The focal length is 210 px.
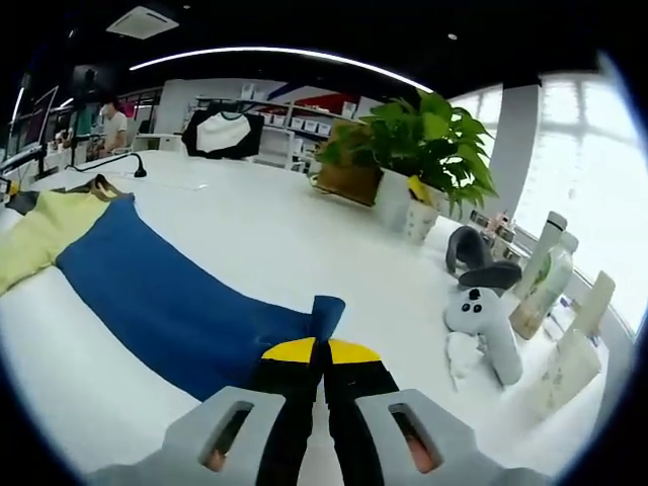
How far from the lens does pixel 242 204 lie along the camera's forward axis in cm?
37.5

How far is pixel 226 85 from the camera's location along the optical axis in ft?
13.098

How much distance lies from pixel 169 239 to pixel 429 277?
0.364 m

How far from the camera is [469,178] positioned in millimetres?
405

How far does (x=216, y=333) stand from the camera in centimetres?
11.9

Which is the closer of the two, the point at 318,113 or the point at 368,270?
the point at 368,270

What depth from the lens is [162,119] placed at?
4126mm

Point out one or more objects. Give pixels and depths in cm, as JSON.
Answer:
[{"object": "white pot", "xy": [392, 199], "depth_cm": 47.1}, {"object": "royal blue sleeve", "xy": [172, 304], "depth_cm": 12.7}, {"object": "green plant", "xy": [430, 142], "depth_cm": 36.9}, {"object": "white controller", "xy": [486, 319], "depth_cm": 15.8}]

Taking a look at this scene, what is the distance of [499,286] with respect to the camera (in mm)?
226

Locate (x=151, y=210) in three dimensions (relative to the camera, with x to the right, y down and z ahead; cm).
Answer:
(-26.6, -5.1, 25.3)

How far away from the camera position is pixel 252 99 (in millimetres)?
4134

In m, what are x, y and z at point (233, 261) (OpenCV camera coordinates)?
(-0.093, 0.020, 0.210)

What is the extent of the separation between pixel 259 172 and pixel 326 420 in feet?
2.527

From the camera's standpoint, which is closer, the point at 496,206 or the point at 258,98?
the point at 496,206

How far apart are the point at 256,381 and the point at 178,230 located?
0.781ft

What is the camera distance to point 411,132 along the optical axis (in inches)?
14.88

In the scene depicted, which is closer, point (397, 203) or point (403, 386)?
point (403, 386)

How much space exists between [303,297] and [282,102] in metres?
5.426
